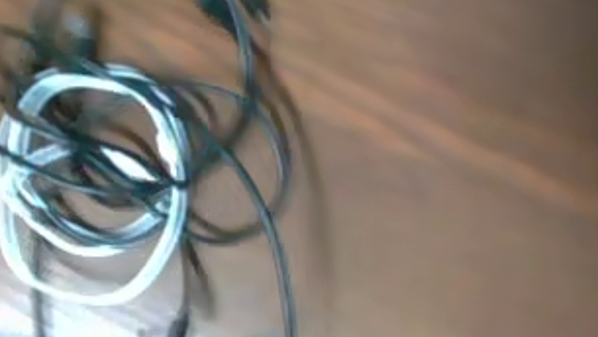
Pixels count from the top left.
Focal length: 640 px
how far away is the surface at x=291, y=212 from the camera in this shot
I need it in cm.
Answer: 39.7 cm
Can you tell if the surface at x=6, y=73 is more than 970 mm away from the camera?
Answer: nope
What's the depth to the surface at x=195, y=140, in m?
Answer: 0.397 m
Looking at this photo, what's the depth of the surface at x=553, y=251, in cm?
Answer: 40.6 cm
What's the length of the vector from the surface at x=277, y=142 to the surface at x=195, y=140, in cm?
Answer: 5.2 cm
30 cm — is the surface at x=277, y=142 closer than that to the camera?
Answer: nope
